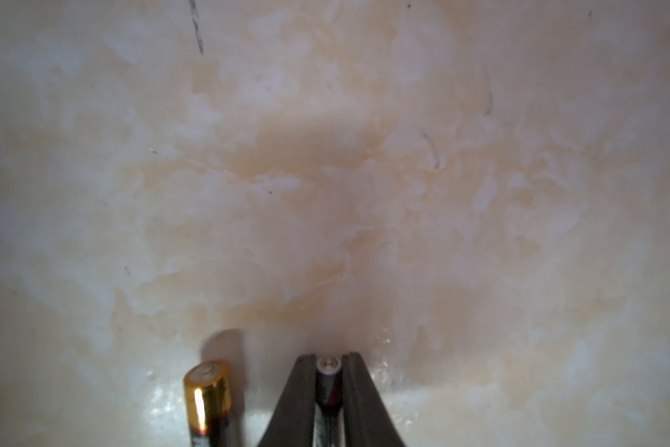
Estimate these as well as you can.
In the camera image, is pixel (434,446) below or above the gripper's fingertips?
below
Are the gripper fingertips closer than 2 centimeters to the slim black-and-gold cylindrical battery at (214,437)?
no
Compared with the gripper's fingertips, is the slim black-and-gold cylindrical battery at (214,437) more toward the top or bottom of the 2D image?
bottom
